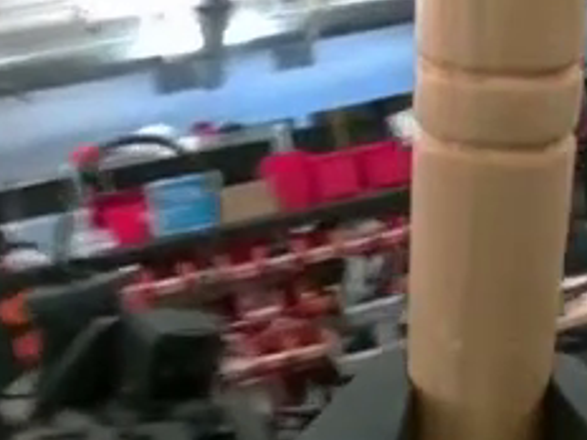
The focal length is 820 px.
**I'm trying to figure out if the spot at pixel (x=155, y=168) or the spot at pixel (x=289, y=314) is closer to the camera. Which?**
spot at pixel (x=289, y=314)

**How far is the spot at pixel (x=155, y=302) from where the picture was taken? (in meters)**
2.25

**What is the depth value of the spot at pixel (x=264, y=289)? (in meters)**
2.27

**Camera-wise, the spot at pixel (x=299, y=238) or the spot at pixel (x=236, y=89), which is closer?**
spot at pixel (x=299, y=238)

**Is distance camera to the spot at pixel (x=142, y=165) smaller than 7.9 metres? Answer yes or no.**
yes

